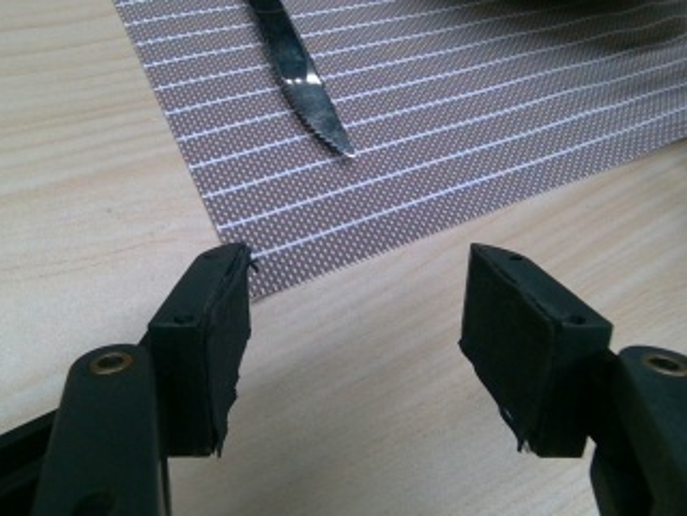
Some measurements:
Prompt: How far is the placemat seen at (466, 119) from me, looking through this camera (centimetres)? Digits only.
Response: 18

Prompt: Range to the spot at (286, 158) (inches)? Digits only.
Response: 6

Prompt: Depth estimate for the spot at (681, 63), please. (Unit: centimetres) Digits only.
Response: 22

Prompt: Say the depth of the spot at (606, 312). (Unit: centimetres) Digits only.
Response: 15

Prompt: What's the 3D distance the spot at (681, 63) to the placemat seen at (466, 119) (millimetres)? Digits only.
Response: 123

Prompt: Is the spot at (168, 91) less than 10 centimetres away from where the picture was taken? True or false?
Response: false

